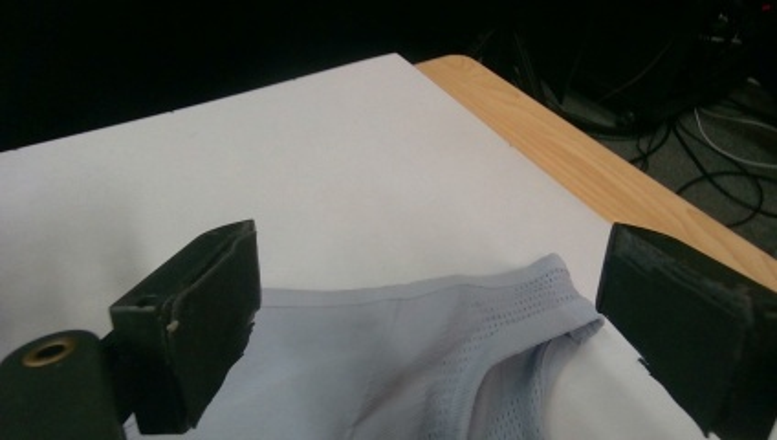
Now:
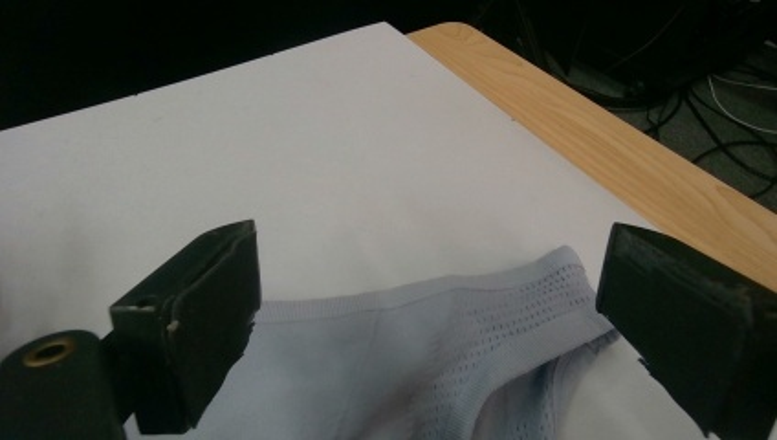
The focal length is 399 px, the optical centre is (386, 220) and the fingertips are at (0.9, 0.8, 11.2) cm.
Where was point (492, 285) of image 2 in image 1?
[491, 283]
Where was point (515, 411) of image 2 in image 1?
[509, 390]
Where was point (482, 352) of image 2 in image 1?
[483, 337]
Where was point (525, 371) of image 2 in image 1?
[518, 351]
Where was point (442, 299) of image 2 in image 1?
[450, 292]
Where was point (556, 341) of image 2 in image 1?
[544, 329]
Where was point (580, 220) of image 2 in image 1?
[567, 234]
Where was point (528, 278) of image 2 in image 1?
[522, 278]
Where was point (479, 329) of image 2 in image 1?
[480, 317]
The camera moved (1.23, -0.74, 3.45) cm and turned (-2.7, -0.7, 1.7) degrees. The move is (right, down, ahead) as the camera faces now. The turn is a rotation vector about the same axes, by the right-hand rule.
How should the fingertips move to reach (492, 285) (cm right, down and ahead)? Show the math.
Match in image 1: (491, 283)
Lens distortion: small
Corrected for the turn = (491, 283) rotated by (2.7, 0.7, -1.7) degrees = (497, 261)
Disparity in y = 261 - 285 = -24 px
Pixels from centre = 261 - 220 = 41 px
Depth = (focal length * move down - pixels from centre * move ahead) / disparity = (399 * (-0.74) - 41 * 3.45) / (-24) = (-295.26 - 141.45) / (-24) = -436.71 / (-24) = 18.2 cm
Right of the camera = (x - centre x) * depth / focal length = (492 - 386) * 18.2 / 399 = 4.8 cm
Down from the camera = (y - centre y) * depth / focal length = (285 - 220) * 18.2 / 399 = 3.0 cm
From the fingertips = (right, down, depth) - fingertips = (4.8, 3.0, 18.2) - (0.9, 0.8, 11.2) = (3.9, 2.2, 7.0) cm
Between the fingers? no
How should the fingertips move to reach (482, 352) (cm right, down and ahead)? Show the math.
Match in image 1: (483, 337)
Lens distortion: small
Corrected for the turn = (483, 337) rotated by (2.7, 0.7, -1.7) degrees = (490, 314)
Disparity in y = 314 - 352 = -38 px
Pixels from centre = 314 - 220 = 94 px
Depth = (focal length * move down - pixels from centre * move ahead) / disparity = (399 * (-0.74) - 94 * 3.45) / (-38) = (-295.26 - 324.3) / (-38) = -619.56 / (-38) = 16.3 cm
Right of the camera = (x - centre x) * depth / focal length = (482 - 386) * 16.3 / 399 = 3.9 cm
Down from the camera = (y - centre y) * depth / focal length = (352 - 220) * 16.3 / 399 = 5.4 cm
From the fingertips = (right, down, depth) - fingertips = (3.9, 5.4, 16.3) - (0.9, 0.8, 11.2) = (3.0, 4.6, 5.1) cm
Between the fingers? no
